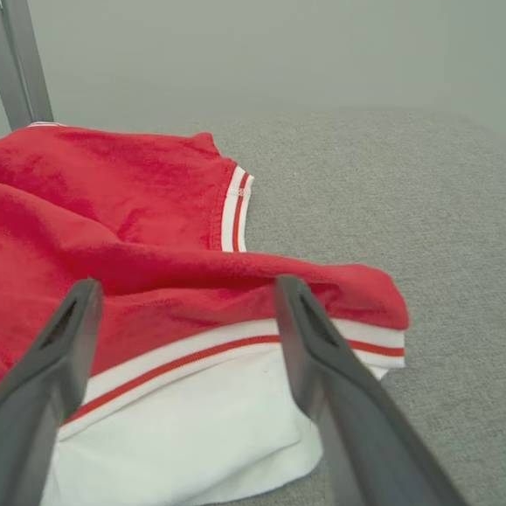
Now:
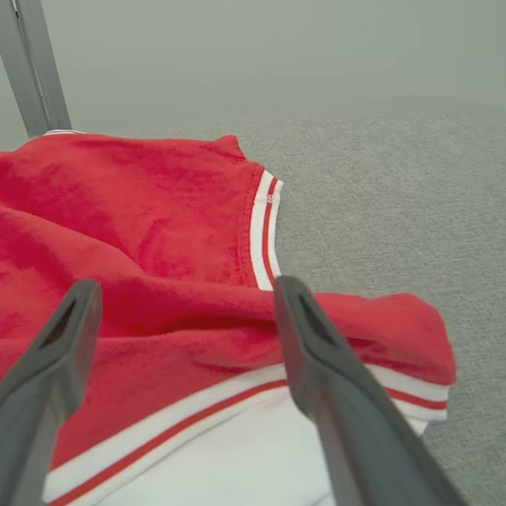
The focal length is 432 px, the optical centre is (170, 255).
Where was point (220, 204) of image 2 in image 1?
[194, 195]
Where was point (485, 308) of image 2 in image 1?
[434, 293]
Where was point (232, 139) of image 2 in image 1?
[208, 136]
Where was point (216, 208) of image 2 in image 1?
[190, 199]
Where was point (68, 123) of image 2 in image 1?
[50, 114]
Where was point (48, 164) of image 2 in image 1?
[31, 154]
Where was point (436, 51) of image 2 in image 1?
[409, 60]
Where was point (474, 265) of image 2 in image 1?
[426, 255]
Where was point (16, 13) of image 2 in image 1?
[2, 9]
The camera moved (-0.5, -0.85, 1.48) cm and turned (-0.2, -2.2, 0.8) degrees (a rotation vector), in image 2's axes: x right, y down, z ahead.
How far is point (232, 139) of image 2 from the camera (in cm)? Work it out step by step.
In image 1: (208, 136)
Lens distortion: small
Corrected for the turn = (208, 136) rotated by (0.2, 2.2, -0.8) degrees = (223, 133)
Parallax in x = 223 − 232 = -9 px, too small to triangulate
Estimated depth ≈ 28.9 cm
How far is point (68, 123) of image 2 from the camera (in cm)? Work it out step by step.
In image 1: (50, 114)
Lens distortion: small
Corrected for the turn = (50, 114) rotated by (0.2, 2.2, -0.8) degrees = (66, 115)
Parallax in y = 115 − 123 = -8 px, too small to triangulate
Estimated depth ≈ 70.5 cm
